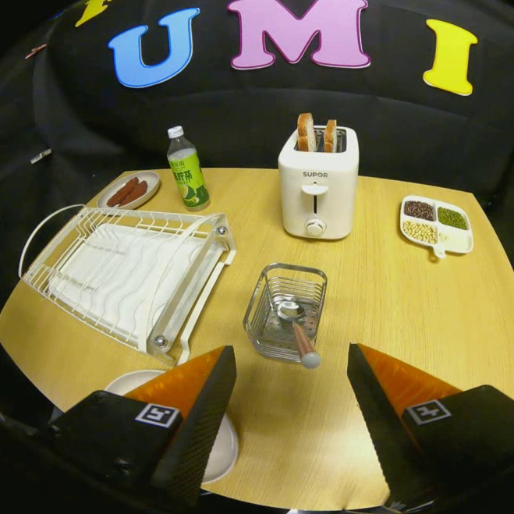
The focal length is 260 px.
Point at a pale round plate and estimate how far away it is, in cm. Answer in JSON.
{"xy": [144, 175], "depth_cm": 64.4}
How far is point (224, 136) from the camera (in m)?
0.641
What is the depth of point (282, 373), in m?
0.266
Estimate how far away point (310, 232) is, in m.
0.409
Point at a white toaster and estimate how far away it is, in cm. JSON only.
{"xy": [317, 175], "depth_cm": 33.7}
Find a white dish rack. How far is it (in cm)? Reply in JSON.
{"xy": [127, 268], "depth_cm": 38.8}
